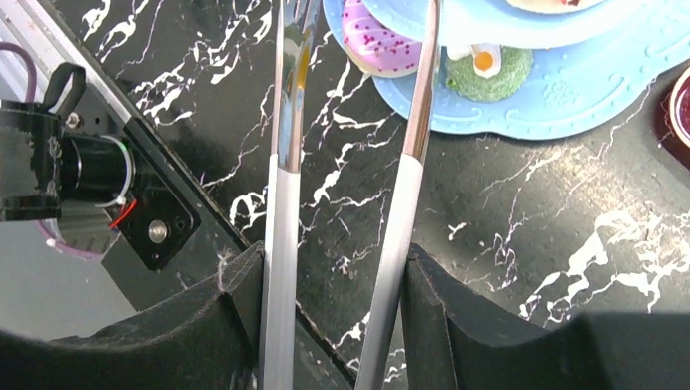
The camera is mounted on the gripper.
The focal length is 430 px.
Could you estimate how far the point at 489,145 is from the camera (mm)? 293 mm
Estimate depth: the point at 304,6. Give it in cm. 15 cm
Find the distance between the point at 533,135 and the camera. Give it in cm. 26 cm
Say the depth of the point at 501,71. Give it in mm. 259 mm
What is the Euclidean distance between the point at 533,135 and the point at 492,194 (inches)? 2 in
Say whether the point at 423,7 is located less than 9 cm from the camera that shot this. no
